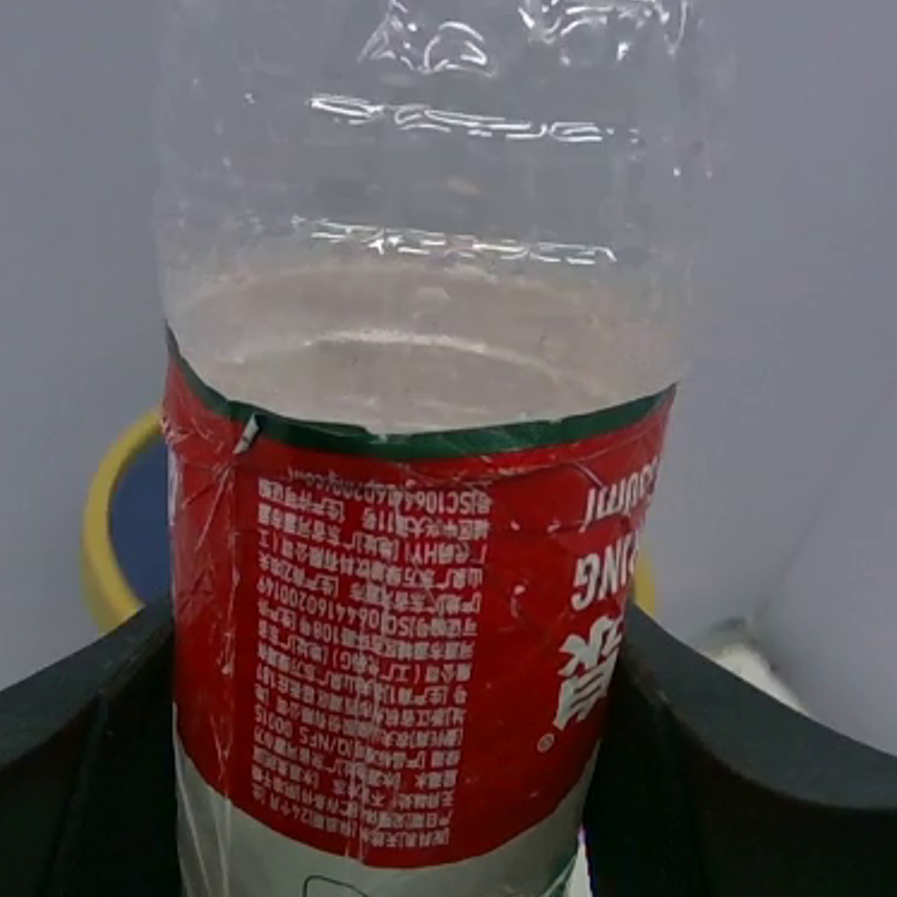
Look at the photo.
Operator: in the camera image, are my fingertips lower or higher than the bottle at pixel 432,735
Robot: The fingertips are higher in the camera image.
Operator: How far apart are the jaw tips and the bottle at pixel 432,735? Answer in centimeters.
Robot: Around 5 cm, I'd say.
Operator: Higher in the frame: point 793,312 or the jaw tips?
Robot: In the frame, point 793,312 appears higher than the jaw tips.
